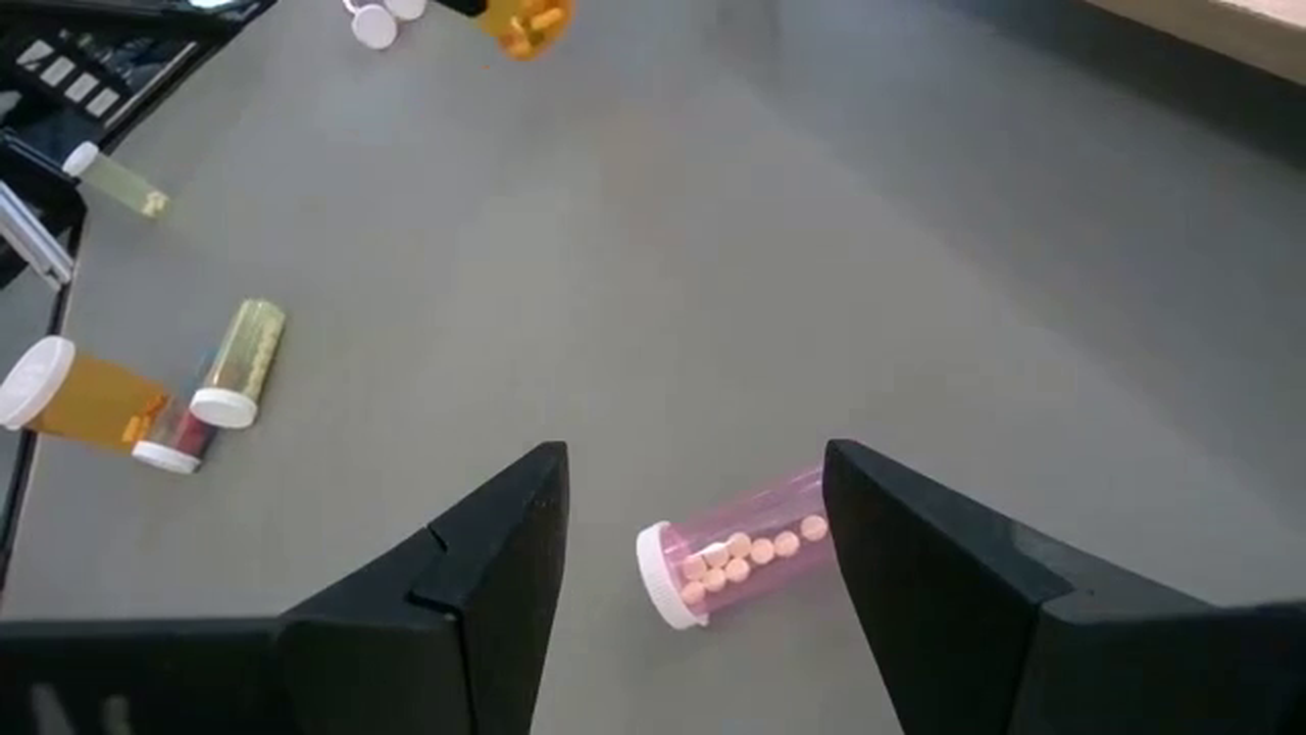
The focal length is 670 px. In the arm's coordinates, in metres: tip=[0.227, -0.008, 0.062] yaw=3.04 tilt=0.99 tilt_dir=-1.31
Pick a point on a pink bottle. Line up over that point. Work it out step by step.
Pink bottle: pixel (729, 552)
Spot straight below the gripper: (845, 579)
Offset right in the image ≈ -0.024 m
Offset up in the image ≈ 0.006 m
Image right, in the arm's axes = (cos(yaw), sin(yaw)) = (cos(3.04), sin(3.04)) = (-0.995, 0.101)
Image up, in the arm's axes = (-sin(yaw), cos(yaw)) = (-0.101, -0.995)
Move = offset right × image right + offset up × image up = -0.024 × (-0.995, 0.101) + 0.006 × (-0.101, -0.995) = (0.023, -0.008) m
Goal = tip + move = (0.227, -0.008) + (0.023, -0.008) = (0.250, -0.016) m
Distance to move = √(0.023² + (-0.008)²) = 0.024 m
Already lined up (within 0.02 m)? 0.024 ≥ 0.02, so no
